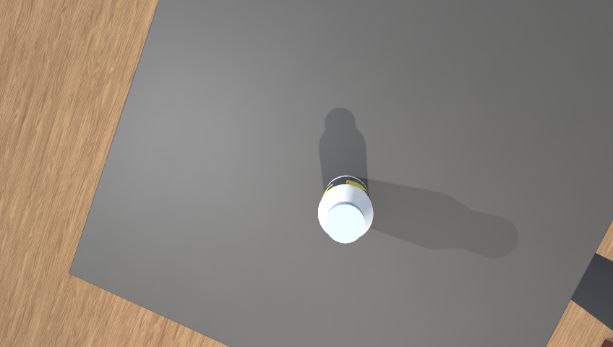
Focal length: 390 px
[request] The surface at (x=260, y=318) vs the bottle at (x=345, y=209): is the first one farther from the camera? Reply YES or NO.
[reply] YES
[request] Is distance camera to the surface at (x=189, y=262) smaller than 0.2 m? Reply YES or NO.
[reply] NO
[request] Say how far the bottle at (x=345, y=209) is from the surface at (x=248, y=37). [metres] Round it. Use a full sentence.
[reply] The 3D distance between the bottle at (x=345, y=209) and the surface at (x=248, y=37) comes to 0.23 m.
[request] I'd like the distance from the camera to the surface at (x=248, y=37). [metres] Round it. Use a full sentence.
[reply] The distance from the camera to the surface at (x=248, y=37) is 0.42 m.
[request] Work out how far the surface at (x=447, y=238) is from the camera's viewpoint. [metres] Round it. Use a full sentence.
[reply] From the lens, the surface at (x=447, y=238) is about 0.42 m away.
[request] what is distance of the surface at (x=272, y=90) to the camera
[metres] Round it. Use a full sentence.
[reply] From the lens, the surface at (x=272, y=90) is about 0.42 m away.
[request] how far the surface at (x=447, y=238) from the surface at (x=189, y=262)
[metres] Round it. Use a full sentence.
[reply] A string stretched from the surface at (x=447, y=238) to the surface at (x=189, y=262) would measure 0.29 m.
[request] From this vantage point, how far off is the surface at (x=540, y=110)? [metres] Round it. Use a full sentence.
[reply] The distance from the camera to the surface at (x=540, y=110) is 0.39 m.
